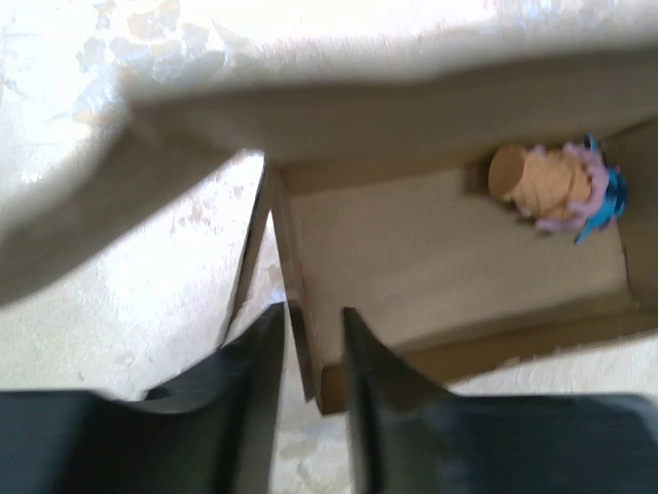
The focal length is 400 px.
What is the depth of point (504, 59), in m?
0.215
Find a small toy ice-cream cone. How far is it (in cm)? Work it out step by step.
Pixel: (540, 179)
Opposite edges: (536, 217), (543, 148)
Span in the image = √((543 − 536)² + (217 − 148)²) = 69 px
Actual span ≈ 3.2 cm
Distance = focal length × actual span / span in the image = 400 × 3.2 / 69 = 18.6 cm
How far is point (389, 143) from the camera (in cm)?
20.3
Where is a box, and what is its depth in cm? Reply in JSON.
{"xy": [392, 228], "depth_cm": 20.7}
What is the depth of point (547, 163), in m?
0.178
